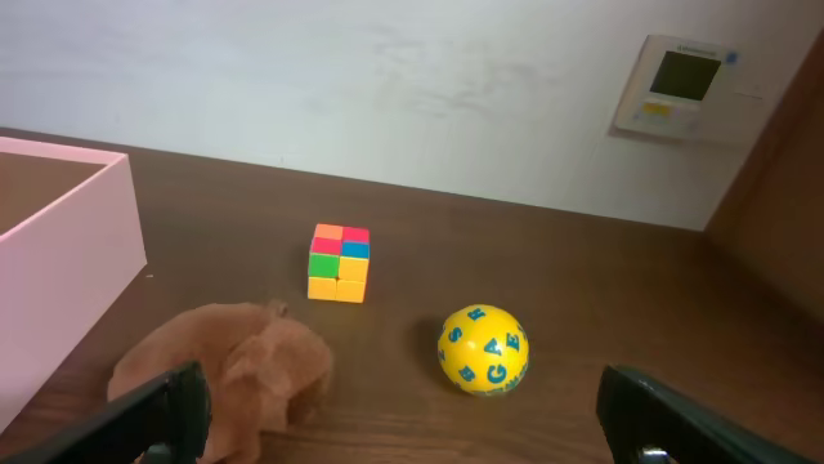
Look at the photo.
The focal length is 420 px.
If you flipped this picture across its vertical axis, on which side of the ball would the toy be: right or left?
right
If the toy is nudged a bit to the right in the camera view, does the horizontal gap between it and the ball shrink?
yes
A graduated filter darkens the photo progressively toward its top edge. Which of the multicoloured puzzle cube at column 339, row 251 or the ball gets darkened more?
the multicoloured puzzle cube
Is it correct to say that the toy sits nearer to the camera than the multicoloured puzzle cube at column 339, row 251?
yes
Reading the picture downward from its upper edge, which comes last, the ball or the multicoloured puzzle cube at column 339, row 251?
the ball
